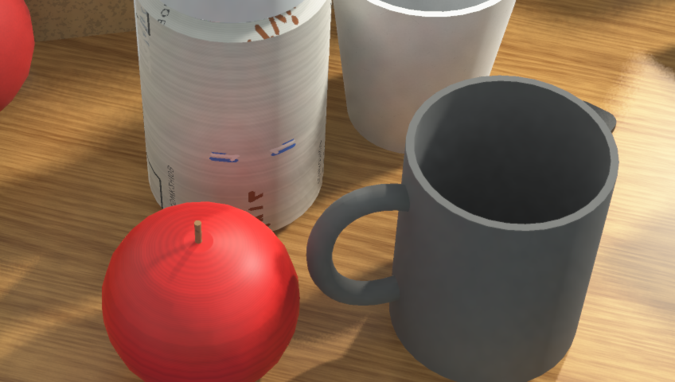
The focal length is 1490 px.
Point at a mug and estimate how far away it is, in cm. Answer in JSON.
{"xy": [468, 263], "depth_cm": 53.7}
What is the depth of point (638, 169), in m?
0.671
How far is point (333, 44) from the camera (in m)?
0.717
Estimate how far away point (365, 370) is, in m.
0.592
